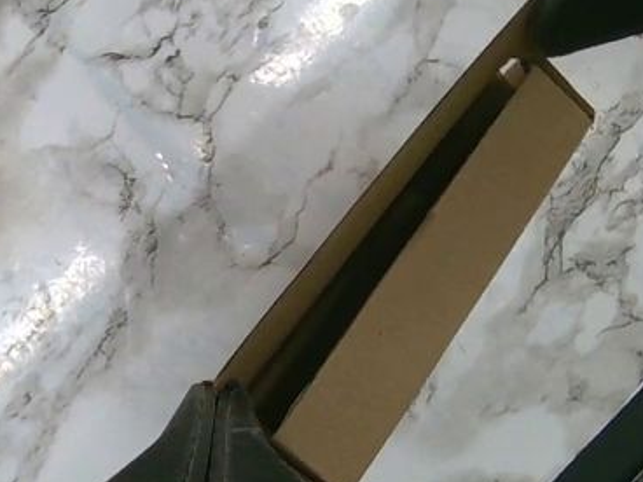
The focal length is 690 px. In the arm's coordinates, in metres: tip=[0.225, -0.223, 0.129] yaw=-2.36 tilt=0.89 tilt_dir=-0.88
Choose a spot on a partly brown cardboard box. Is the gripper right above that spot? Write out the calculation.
Partly brown cardboard box: at (374, 372)
Going straight down, the gripper lands at: (202, 368)
Gap right in the image ≈ 0.037 m
Gap up in the image ≈ 0.006 m
Image right, in the arm's axes = (cos(yaw), sin(yaw)) = (cos(-2.36), sin(-2.36)) = (-0.710, -0.704)
Image up, in the arm's axes = (-sin(yaw), cos(yaw)) = (0.704, -0.710)
Move = gap right × image right + gap up × image up = 0.037 × (-0.710, -0.704) + 0.006 × (0.704, -0.710) = (-0.022, -0.030) m
Goal = tip + move = (0.225, -0.223) + (-0.022, -0.030) = (0.203, -0.253) m
Distance to move = √((-0.022)² + (-0.030)²) = 0.037 m
Lined up (within 0.02 m)? 0.037 ≥ 0.02, so no
